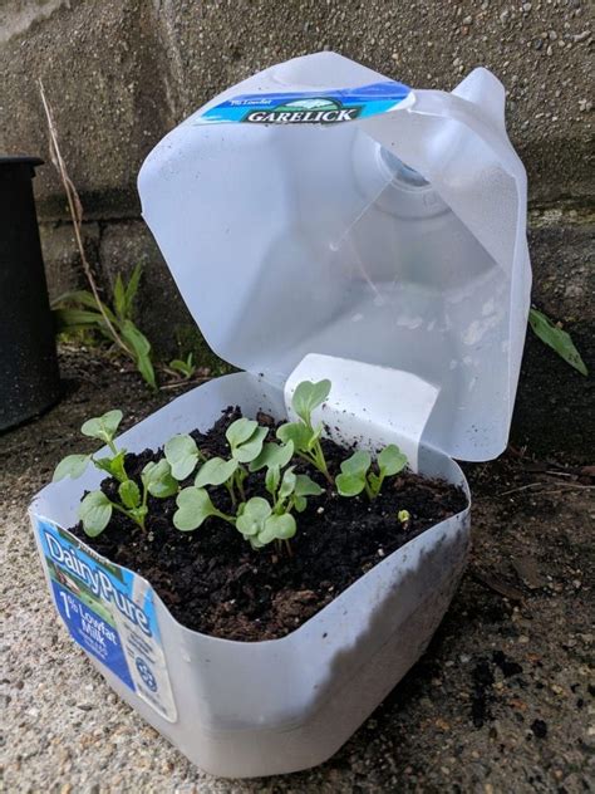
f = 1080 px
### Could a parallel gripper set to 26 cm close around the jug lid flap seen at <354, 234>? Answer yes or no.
yes

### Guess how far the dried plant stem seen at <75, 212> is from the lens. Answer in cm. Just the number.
65.9

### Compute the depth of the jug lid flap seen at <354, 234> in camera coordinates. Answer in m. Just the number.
0.434

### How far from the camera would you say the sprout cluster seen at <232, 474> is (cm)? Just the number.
38.4

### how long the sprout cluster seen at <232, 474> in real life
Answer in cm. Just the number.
12.5

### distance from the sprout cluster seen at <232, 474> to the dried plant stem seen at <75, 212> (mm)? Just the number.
329

